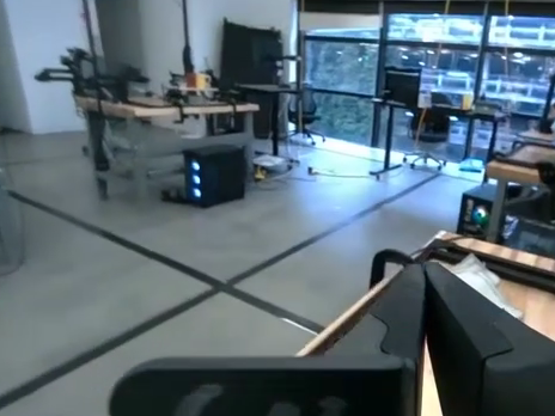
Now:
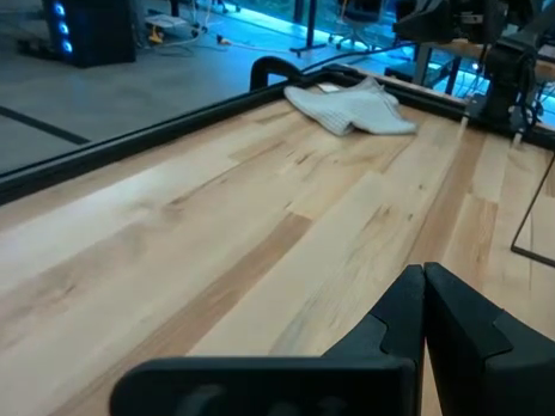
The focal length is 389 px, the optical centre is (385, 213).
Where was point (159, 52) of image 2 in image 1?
[262, 187]
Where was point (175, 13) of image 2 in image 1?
[275, 152]
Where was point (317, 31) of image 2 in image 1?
[393, 153]
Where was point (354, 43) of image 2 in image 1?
[427, 161]
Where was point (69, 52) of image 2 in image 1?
[198, 196]
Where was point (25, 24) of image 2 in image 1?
[169, 178]
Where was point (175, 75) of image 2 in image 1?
[275, 208]
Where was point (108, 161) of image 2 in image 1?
hidden
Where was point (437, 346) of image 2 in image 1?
on the gripper
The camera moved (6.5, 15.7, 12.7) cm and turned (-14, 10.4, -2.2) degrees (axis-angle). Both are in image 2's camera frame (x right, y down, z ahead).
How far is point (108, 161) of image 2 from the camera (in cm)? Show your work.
Match in image 1: hidden, so can't triangulate
Depth ≈ 40.3 cm
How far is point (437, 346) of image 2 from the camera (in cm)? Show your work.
Match in image 1: it moves with the camera, so can't triangulate
Depth ≈ 8.7 cm
